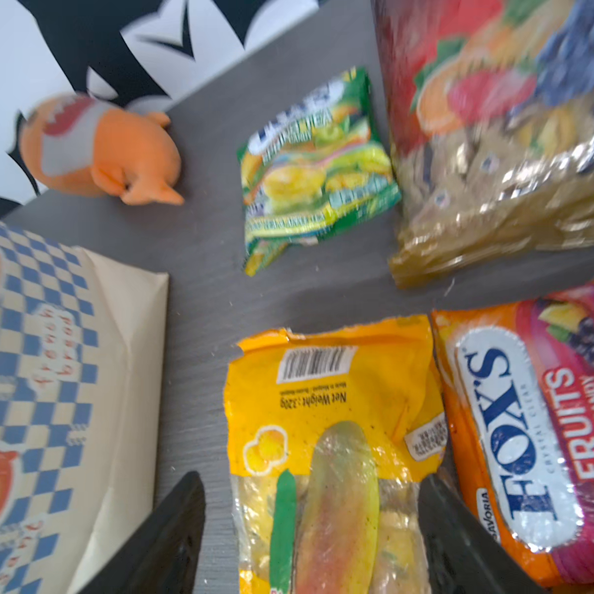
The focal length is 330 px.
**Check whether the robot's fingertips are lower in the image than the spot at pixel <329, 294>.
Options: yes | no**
yes

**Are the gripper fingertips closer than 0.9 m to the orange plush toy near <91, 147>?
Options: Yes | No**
Yes

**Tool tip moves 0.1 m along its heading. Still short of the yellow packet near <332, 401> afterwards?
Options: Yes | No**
No

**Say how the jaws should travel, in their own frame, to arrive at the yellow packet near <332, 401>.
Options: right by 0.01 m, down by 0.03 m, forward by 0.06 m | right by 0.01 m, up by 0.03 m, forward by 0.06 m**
right by 0.01 m, down by 0.03 m, forward by 0.06 m

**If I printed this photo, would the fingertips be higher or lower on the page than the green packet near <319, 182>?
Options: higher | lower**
lower

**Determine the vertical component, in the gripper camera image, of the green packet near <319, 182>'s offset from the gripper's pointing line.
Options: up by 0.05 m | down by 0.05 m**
up by 0.05 m

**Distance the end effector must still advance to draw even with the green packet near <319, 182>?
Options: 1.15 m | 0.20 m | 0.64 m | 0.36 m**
0.20 m

